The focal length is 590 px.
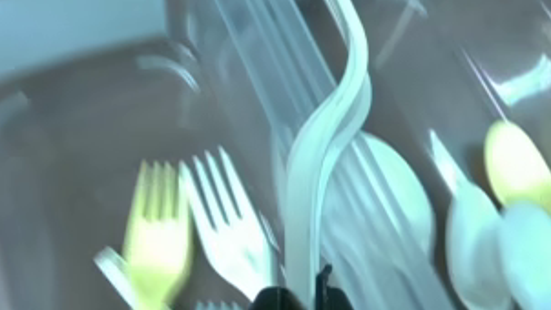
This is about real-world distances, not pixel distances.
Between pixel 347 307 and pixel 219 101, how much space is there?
222mm

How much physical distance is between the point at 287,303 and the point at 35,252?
0.679ft

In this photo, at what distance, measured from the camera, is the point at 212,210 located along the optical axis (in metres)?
0.278

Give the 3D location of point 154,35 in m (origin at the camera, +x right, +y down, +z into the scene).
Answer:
(-0.060, -0.060, 0.296)

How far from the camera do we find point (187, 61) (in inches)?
12.00

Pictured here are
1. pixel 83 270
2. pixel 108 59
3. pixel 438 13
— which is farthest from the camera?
pixel 438 13

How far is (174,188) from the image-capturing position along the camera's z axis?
0.915ft

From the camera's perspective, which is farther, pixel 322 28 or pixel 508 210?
pixel 322 28

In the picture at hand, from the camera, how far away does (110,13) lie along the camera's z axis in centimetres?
26.9

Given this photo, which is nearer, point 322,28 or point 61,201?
point 61,201

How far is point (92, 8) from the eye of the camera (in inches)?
10.24

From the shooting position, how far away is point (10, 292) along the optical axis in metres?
0.259

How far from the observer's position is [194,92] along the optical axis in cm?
29.9

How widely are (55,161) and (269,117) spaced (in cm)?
10.2

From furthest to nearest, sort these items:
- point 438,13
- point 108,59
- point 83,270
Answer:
point 438,13
point 108,59
point 83,270

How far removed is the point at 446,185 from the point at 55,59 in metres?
0.200

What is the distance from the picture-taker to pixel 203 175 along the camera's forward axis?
284 millimetres

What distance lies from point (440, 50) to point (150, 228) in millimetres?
182

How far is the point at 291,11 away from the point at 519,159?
150 mm

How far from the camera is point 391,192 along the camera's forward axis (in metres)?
0.276

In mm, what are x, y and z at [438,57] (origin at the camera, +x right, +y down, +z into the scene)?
(91, -54, 322)

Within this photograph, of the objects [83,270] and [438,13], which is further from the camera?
[438,13]

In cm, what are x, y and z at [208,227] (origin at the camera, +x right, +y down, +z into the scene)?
(-3.0, 3.2, 27.5)
